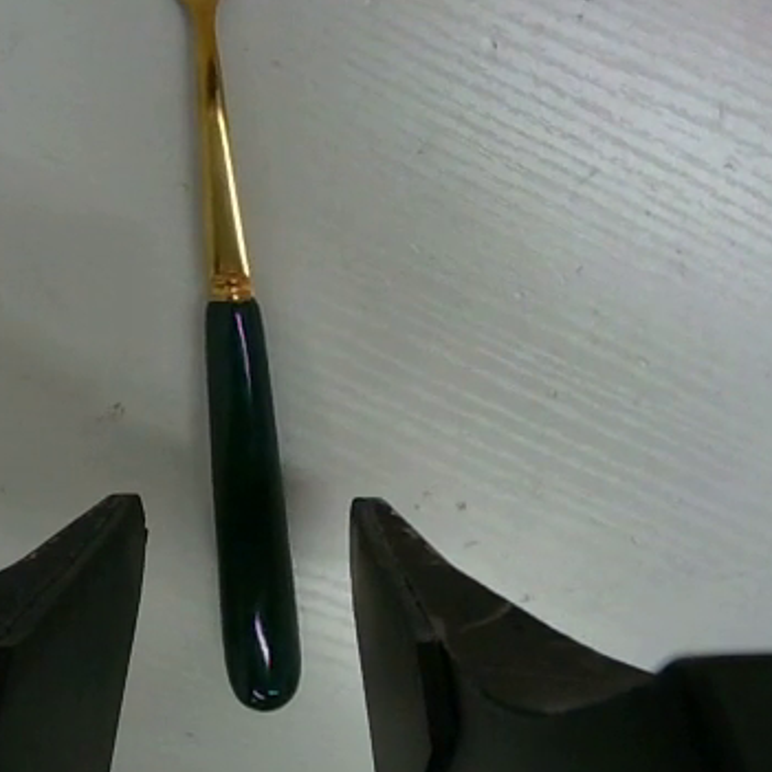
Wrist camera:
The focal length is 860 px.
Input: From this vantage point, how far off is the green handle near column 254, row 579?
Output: ~16.5 cm.
